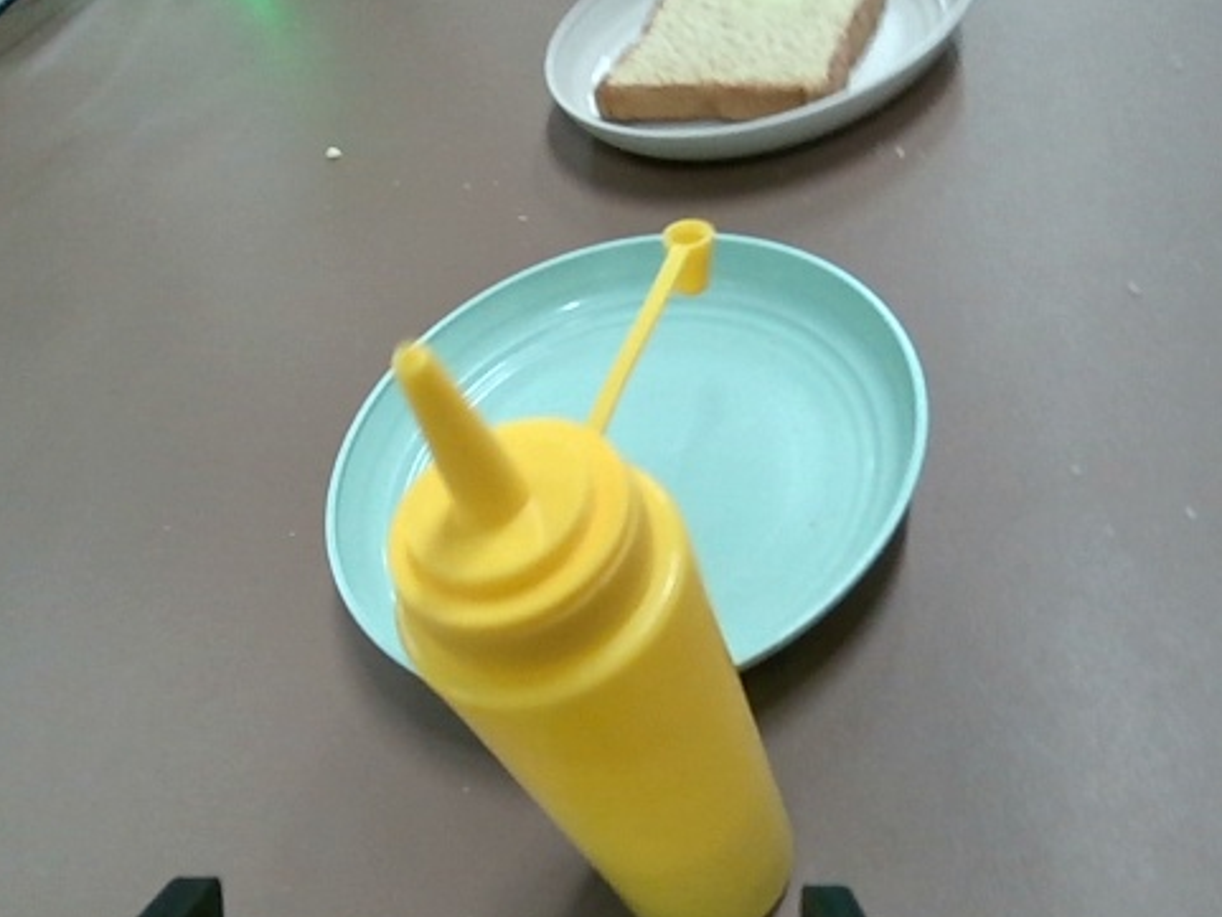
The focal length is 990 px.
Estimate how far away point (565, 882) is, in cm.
26.2
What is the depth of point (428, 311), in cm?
43.1
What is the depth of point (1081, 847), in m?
0.23
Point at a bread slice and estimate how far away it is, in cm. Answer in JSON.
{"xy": [758, 34], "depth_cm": 44.6}
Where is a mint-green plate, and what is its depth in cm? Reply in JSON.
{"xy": [773, 405], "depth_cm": 33.4}
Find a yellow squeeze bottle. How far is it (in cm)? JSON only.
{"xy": [555, 605], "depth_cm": 13.1}
